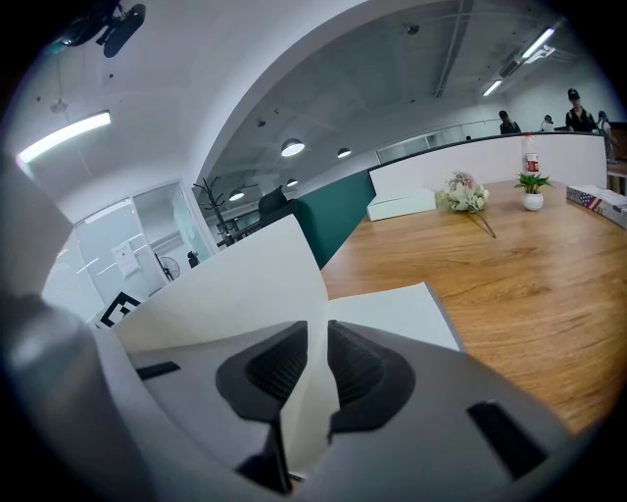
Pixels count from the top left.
Q: The spot at pixel (416, 161) closer than the spot at pixel (414, 249)? Answer yes or no.
A: No
Q: Tell me how far into the scene the spot at pixel (348, 168) sits, measured from the camera. (in cm) Number only.
A: 497.6
Q: What depth does the camera see the spot at pixel (345, 231) at in cm? Number only.
A: 104.9
Q: How much distance lies between the spot at pixel (348, 168) and the spot at pixel (214, 152), point to point in cm? Number only.
A: 460.4
Q: I'd like to know which is nearer the camera: the spot at pixel (215, 249) or the spot at pixel (214, 152).
A: spot at pixel (214, 152)
